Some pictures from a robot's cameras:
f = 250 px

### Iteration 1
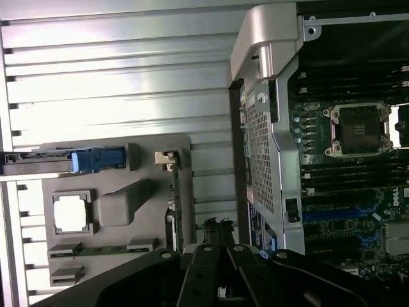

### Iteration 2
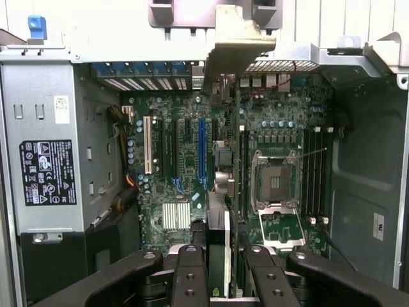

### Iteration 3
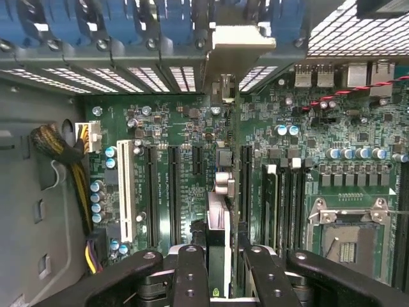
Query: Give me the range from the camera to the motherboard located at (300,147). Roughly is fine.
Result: around 9 inches
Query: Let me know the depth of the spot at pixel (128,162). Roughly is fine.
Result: around 8 inches
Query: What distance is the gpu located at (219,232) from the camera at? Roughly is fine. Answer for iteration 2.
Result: around 5 inches
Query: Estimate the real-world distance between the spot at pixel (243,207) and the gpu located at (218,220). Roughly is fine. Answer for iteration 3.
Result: around 4 inches
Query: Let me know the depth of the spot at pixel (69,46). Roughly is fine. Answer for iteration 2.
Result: around 9 inches
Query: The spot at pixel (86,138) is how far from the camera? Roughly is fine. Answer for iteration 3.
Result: around 7 inches
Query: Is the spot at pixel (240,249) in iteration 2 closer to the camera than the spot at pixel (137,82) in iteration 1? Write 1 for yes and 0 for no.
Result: 1
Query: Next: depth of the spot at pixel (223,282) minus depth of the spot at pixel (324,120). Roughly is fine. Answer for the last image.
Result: around -3 inches
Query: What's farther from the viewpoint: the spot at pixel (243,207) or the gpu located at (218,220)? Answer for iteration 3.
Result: the spot at pixel (243,207)
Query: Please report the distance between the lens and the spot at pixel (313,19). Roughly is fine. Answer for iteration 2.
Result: around 16 inches
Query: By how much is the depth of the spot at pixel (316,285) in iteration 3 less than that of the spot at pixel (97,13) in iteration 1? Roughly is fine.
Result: 11 inches
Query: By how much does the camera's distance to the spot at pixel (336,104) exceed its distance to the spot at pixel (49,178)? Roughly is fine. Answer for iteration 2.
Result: around 6 inches
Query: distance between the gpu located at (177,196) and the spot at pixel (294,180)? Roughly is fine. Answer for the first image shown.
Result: around 6 inches
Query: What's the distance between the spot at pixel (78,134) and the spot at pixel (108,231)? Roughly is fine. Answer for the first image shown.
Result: around 6 inches
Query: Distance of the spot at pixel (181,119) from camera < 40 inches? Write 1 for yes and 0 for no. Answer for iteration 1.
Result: 1
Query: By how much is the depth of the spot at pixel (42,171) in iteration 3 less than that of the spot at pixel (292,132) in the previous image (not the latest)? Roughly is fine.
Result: 9 inches
